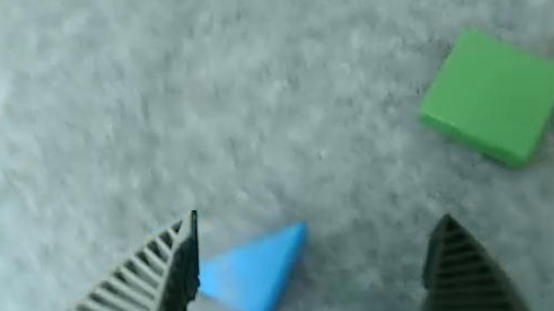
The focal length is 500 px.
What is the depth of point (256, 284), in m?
0.13
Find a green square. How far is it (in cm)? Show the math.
Location: (496, 96)
Opposite edges: (470, 144), (518, 48)
Size in the image = √((518 − 470)² + (144 − 48)²) = 107 px
Actual size ≈ 3.0 cm
Depth = focal length × actual size ÷ size in the image = 500 × 3.0 ÷ 107 = 14.0 cm
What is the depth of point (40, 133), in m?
0.17
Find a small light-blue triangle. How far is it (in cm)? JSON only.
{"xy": [255, 269], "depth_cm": 13.2}
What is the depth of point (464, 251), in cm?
10.7
